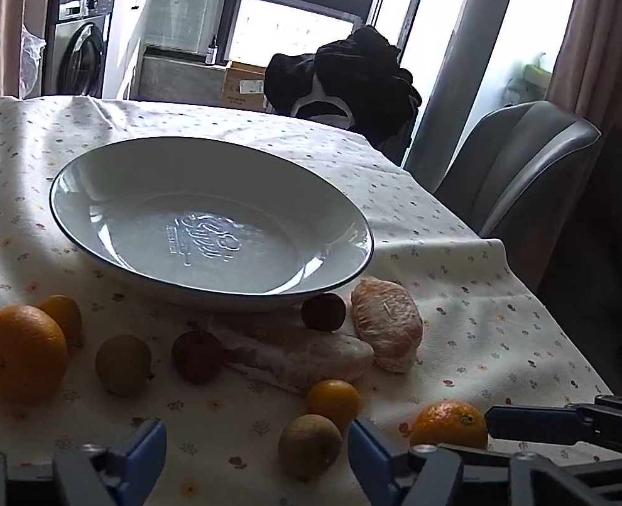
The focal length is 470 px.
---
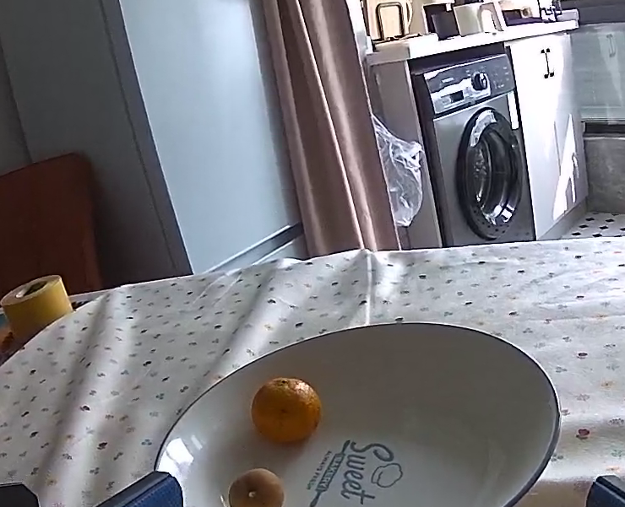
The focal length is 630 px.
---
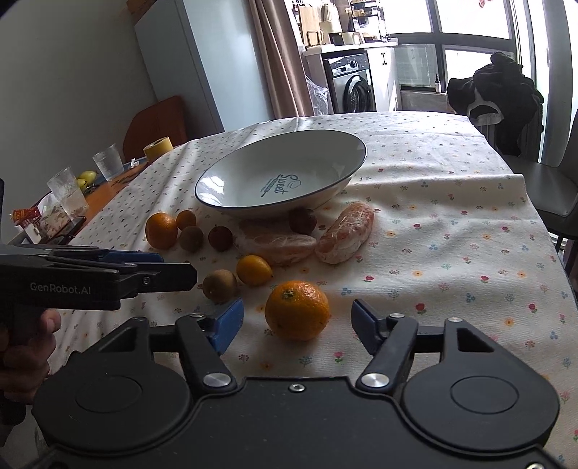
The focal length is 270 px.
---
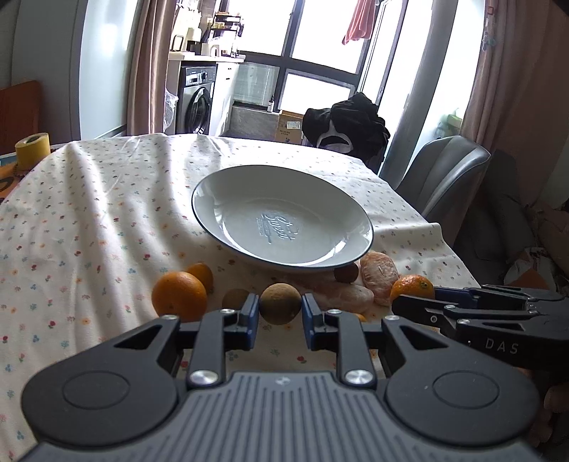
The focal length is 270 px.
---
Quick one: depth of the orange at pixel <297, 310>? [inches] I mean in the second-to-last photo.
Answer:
about 6.1 in
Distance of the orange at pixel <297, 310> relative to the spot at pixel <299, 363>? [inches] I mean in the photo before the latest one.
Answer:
about 1.4 in
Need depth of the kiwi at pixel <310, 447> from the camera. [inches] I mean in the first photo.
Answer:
about 7.0 in
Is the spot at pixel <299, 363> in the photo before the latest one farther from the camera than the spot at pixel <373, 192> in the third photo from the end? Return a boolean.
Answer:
false
